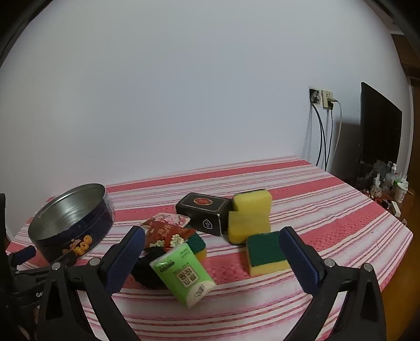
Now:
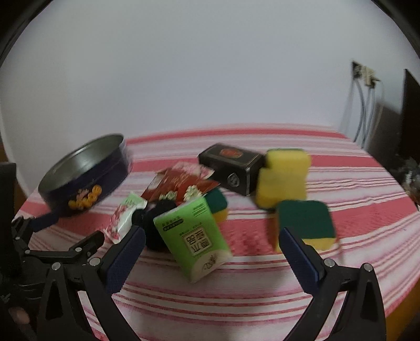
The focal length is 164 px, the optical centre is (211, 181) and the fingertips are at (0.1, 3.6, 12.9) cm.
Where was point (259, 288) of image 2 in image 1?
[243, 305]
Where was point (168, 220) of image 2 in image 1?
[163, 264]
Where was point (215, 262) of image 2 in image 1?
[203, 291]
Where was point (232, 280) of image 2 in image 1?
[220, 302]
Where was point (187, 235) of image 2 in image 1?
[179, 273]
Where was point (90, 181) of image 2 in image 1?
[82, 231]
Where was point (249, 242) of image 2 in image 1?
[228, 272]
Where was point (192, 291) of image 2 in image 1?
[189, 315]
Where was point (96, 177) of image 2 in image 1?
[87, 227]
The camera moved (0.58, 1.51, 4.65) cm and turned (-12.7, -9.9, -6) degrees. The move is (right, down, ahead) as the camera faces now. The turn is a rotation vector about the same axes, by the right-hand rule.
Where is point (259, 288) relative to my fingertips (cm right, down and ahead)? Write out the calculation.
Match in image 1: (243, 305)
Lens distortion: too large to triangulate
Estimated depth ≈ 12.6 cm
Right of the camera ≈ 4.6 cm
Down from the camera ≈ 10.1 cm
From the fingertips = (right, down, depth) − fingertips = (4.6, 10.1, 12.6) − (0.1, 3.6, 12.9) = (4.5, 6.5, -0.3) cm
Between the fingers? no
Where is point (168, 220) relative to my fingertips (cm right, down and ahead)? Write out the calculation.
Match in image 1: (163, 264)
Lens distortion: too large to triangulate
Estimated depth ≈ 12.7 cm
Right of the camera ≈ -3.5 cm
Down from the camera ≈ 3.2 cm
From the fingertips = (right, down, depth) − fingertips = (-3.5, 3.2, 12.7) − (0.1, 3.6, 12.9) = (-3.6, -0.4, -0.2) cm
Between the fingers? maybe
